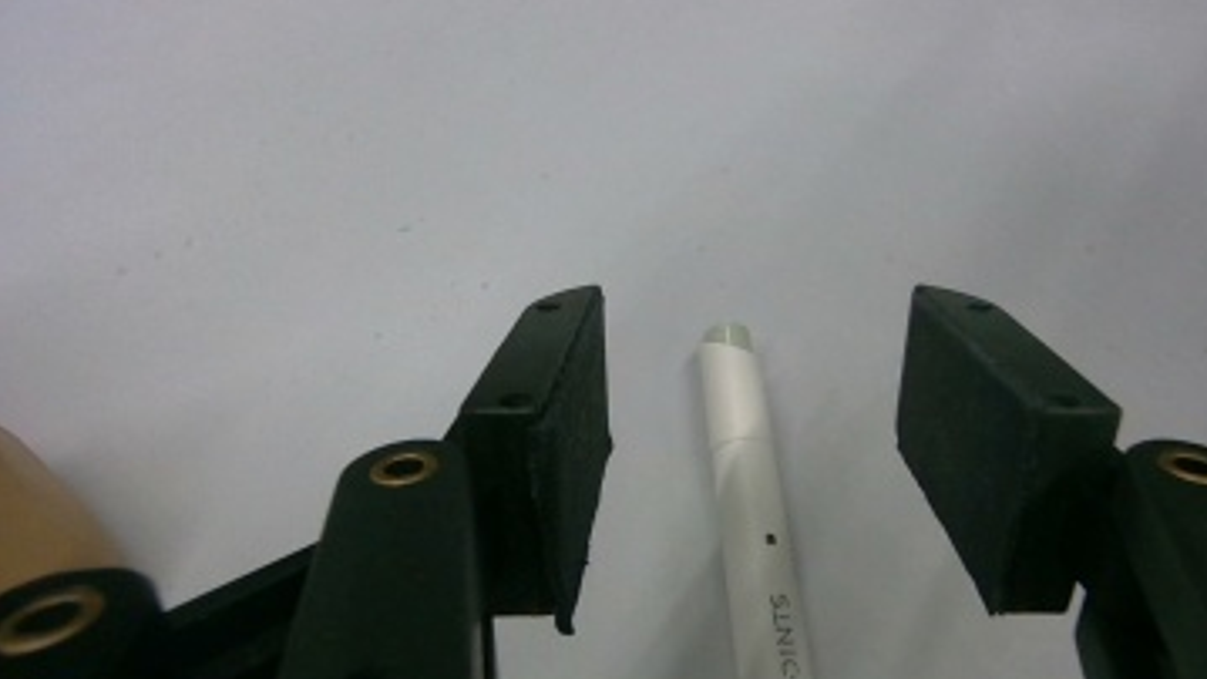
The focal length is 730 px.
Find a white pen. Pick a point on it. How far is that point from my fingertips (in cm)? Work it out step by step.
Where the fingertips would meet: pixel (770, 393), depth ≈ 11.2 cm
White pen: pixel (754, 532), depth ≈ 13.1 cm
Forward = object depth - fingertip depth = 13.1 - 11.2 = 1.9 cm
Right of the fingertips ≈ -0.1 cm
Down from the fingertips ≈ 2.5 cm
Distance = sqrt(forward^2 + right^2 + down^2) = sqrt(1.9^2 + (-0.1)^2 + 2.5^2) = 3.1 cm
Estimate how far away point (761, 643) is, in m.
0.122
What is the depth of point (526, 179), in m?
0.190
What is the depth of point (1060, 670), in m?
0.130
